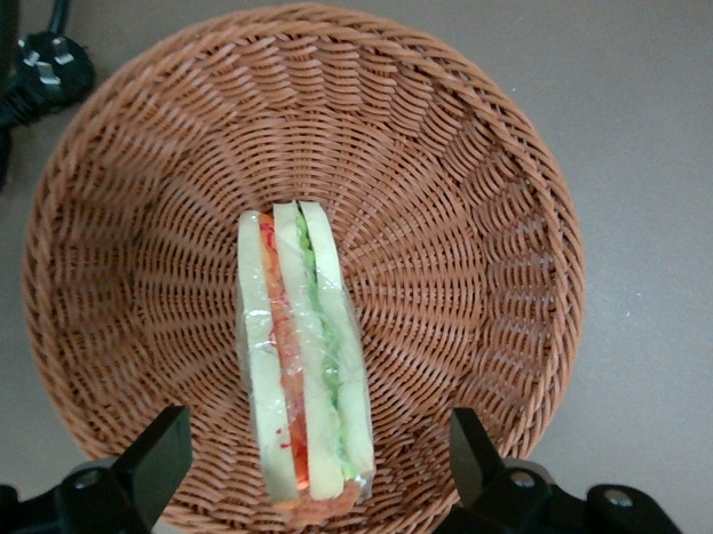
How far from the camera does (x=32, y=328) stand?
0.772 ft

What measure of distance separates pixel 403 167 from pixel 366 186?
24 millimetres

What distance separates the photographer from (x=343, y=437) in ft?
0.572

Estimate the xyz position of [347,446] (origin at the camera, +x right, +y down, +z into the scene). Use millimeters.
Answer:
(-4, 71, 173)

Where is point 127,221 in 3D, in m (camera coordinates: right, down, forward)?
(-0.136, -0.027, 0.264)

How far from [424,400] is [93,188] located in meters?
0.227

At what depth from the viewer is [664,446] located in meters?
0.294

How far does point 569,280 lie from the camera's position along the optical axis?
8.82 inches

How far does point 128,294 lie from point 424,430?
203 millimetres

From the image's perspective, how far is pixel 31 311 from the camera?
0.769ft

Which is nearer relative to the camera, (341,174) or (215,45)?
(215,45)

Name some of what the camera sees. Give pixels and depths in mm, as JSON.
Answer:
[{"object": "round reddish-brown basket", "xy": [468, 223], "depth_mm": 267}, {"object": "sandwich", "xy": [302, 360], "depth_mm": 188}]

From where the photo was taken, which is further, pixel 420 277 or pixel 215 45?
pixel 420 277

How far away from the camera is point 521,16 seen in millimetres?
266

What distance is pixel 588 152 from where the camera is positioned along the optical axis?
27.3 centimetres

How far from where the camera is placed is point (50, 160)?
8.82 inches

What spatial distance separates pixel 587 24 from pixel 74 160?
0.298 m

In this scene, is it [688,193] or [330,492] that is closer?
[330,492]
